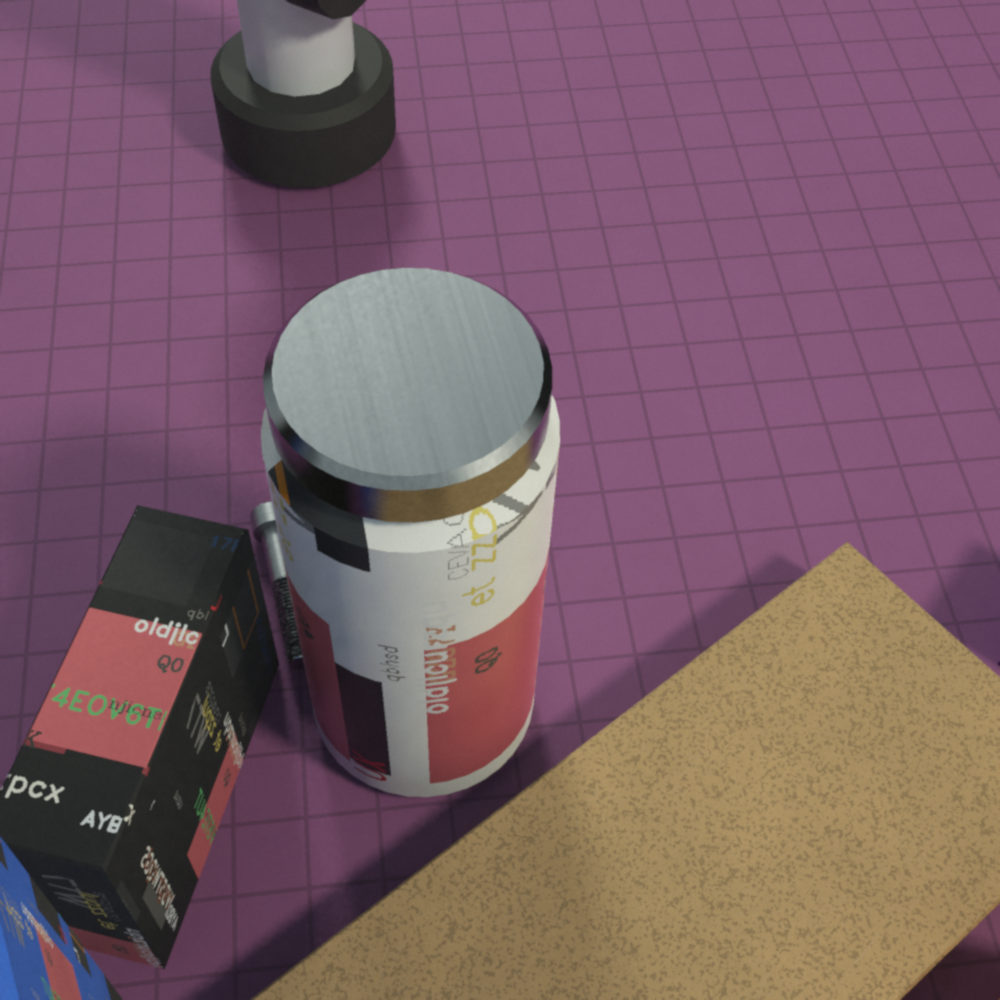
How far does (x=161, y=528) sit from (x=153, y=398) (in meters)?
0.13

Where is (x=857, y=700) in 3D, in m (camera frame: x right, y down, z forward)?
(0.098, 0.055, 0.375)

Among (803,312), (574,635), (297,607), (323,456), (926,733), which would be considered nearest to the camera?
(323,456)

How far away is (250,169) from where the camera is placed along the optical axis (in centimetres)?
51.6

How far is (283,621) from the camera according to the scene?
1.325ft

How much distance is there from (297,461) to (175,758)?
0.320 feet

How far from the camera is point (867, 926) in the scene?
0.34 meters

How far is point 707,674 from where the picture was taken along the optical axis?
37.8cm

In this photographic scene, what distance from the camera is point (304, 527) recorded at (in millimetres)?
280

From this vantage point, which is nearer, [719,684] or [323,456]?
[323,456]

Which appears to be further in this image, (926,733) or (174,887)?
(926,733)

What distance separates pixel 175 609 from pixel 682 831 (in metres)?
0.14

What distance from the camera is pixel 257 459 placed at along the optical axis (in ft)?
1.47

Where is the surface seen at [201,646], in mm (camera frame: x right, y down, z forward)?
(-71, 35, 326)

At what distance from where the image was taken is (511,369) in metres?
0.28

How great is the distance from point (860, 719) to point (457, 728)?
0.368ft

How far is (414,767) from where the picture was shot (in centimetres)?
36.0

